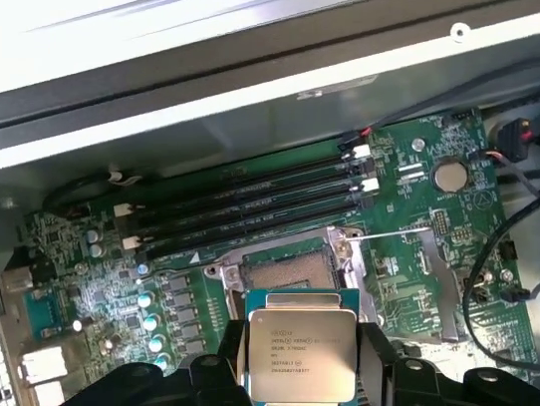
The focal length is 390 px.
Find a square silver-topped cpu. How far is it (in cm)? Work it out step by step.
Position in the image: (303, 349)
Endpoints: (302, 309), (302, 402)
Apparent size = 402 - 309 = 93 px
True size ~ 3.2 cm
Depth = focal length * true size / apparent size = 390 * 3.2 / 93 = 13.4 cm
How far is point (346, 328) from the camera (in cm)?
13.9
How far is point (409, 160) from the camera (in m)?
0.252
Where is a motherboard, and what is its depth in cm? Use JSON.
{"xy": [387, 212], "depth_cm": 25.2}
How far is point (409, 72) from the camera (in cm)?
15.0
